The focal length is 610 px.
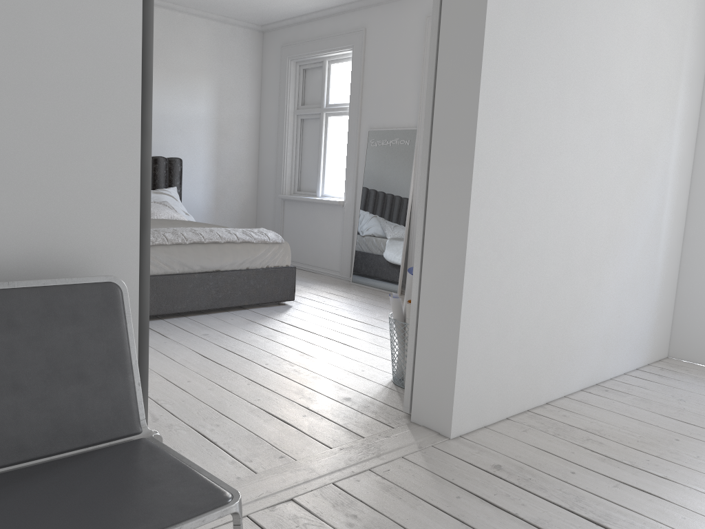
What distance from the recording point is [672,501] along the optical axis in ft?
6.98

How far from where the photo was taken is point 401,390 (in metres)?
3.11

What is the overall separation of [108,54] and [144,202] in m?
0.36

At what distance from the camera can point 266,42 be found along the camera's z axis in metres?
7.32

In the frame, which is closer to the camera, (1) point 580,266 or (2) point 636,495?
(2) point 636,495

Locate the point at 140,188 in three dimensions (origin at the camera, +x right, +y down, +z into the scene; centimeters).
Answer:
(-55, -19, 159)

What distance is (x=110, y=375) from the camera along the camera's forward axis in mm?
1356

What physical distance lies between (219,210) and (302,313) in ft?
9.86

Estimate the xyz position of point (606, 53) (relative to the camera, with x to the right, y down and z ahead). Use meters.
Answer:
(1.24, -1.02, 2.97)

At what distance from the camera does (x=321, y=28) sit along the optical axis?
21.5 feet

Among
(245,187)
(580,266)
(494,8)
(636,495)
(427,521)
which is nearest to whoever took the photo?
(427,521)

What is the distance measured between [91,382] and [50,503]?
12.0 inches

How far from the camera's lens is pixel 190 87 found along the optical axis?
6.83 metres

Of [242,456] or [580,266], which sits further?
[580,266]

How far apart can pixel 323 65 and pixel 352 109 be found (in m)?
0.80

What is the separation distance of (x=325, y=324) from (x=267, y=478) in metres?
2.33

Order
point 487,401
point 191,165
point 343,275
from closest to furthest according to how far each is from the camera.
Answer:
point 487,401 < point 343,275 < point 191,165

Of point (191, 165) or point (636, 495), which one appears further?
point (191, 165)

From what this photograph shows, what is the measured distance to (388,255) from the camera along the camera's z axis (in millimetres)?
5813

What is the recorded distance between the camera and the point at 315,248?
680cm

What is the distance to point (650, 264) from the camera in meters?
3.67

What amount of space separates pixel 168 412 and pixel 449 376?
4.02 feet

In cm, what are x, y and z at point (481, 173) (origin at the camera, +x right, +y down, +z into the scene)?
(51, -35, 244)
